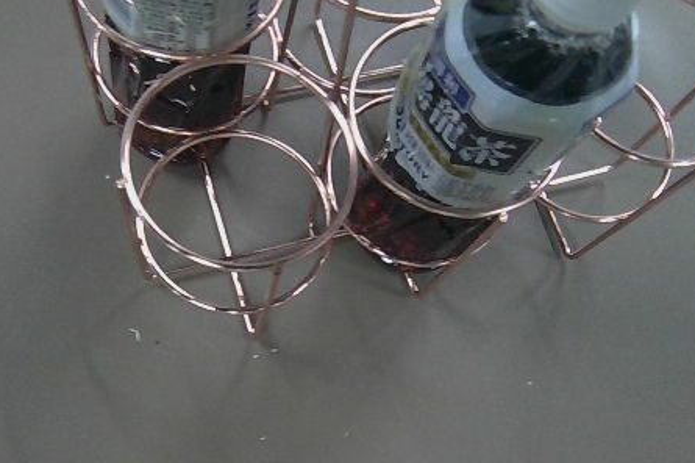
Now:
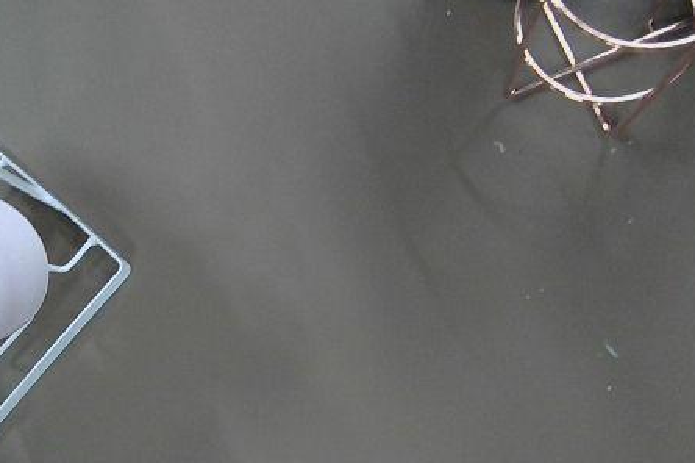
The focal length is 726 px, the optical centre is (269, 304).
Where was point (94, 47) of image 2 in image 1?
out of view
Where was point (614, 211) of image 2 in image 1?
[248, 425]
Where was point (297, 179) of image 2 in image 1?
out of view
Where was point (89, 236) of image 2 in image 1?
out of view
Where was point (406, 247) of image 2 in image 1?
[7, 439]
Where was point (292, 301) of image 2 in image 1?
out of view
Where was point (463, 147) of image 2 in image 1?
[95, 328]
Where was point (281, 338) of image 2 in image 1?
out of view
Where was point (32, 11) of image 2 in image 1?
out of view
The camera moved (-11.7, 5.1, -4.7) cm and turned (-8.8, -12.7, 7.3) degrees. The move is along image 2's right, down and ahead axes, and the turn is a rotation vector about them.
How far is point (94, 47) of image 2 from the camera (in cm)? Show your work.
Same point in image 1: out of view, so can't triangulate
Estimated depth ≈ 45.6 cm
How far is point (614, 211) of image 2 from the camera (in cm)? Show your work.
Same point in image 1: (248, 425)
Lens distortion: small
With the camera's turn undone = (248, 425) rotated by (8.8, 12.7, -7.3) degrees = (418, 305)
Shift in x = 418 − 614 = -196 px
Pixels from centre = 418 − 269 = 149 px
Depth = (focal length × move right − pixels from centre × move ahead) ÷ shift = (726 × (-11.7) − 149 × (-4.7)) ÷ (-196) = (-8494.2 − (-700.3)) ÷ (-196) = -7793.9 ÷ (-196) = 39.8 cm
